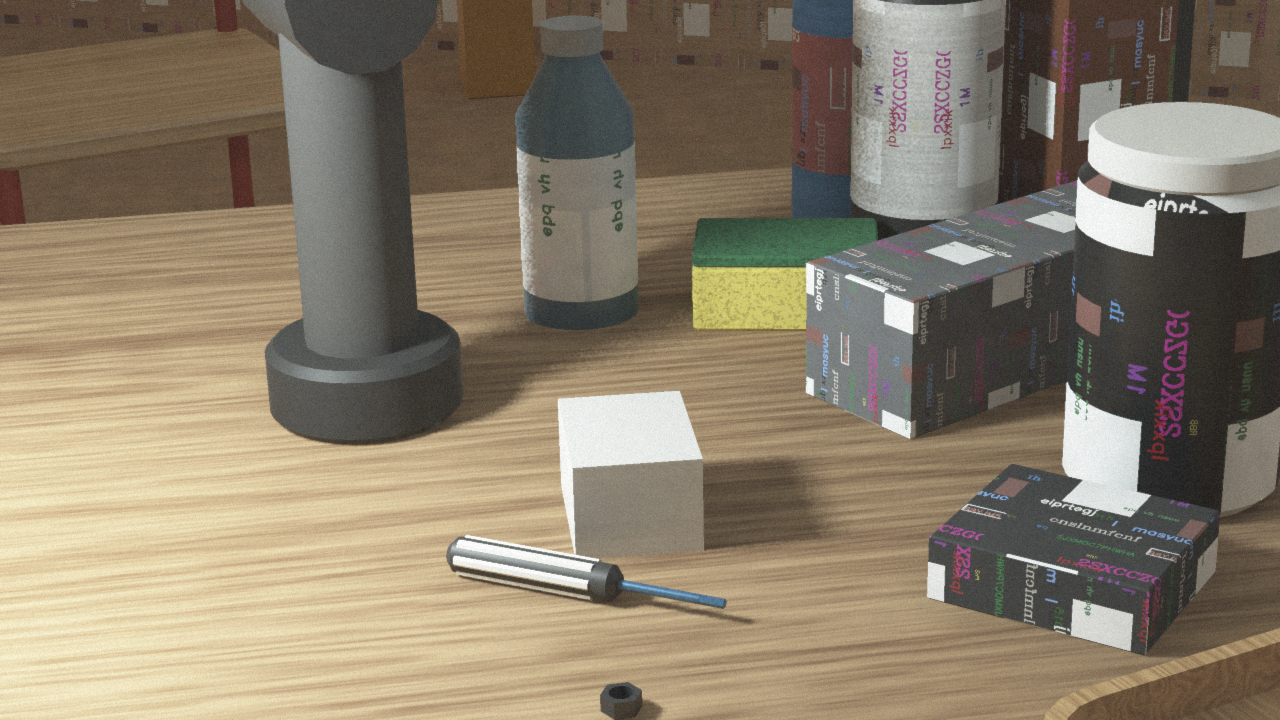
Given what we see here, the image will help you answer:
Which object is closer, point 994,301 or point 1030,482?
point 1030,482

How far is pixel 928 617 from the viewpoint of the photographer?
82.6 cm

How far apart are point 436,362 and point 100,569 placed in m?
0.18

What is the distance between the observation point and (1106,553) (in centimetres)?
81.2

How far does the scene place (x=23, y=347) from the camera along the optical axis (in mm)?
1099

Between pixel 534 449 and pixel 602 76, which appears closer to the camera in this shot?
pixel 534 449

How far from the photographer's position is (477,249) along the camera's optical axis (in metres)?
1.22

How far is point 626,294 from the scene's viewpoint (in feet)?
3.64

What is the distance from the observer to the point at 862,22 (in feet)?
3.63

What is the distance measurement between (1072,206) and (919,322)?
148 mm

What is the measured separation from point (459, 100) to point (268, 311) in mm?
3232

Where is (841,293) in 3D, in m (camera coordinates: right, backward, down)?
(0.089, -0.984, -0.029)

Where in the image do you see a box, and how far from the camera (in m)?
(945, 315), 0.963 m

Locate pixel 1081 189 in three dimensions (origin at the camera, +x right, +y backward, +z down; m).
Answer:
(0.174, -0.877, -0.067)

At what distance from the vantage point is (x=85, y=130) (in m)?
2.54

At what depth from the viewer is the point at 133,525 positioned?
35.93 inches

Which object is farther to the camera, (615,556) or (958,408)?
(958,408)

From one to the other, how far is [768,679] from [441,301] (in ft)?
1.35
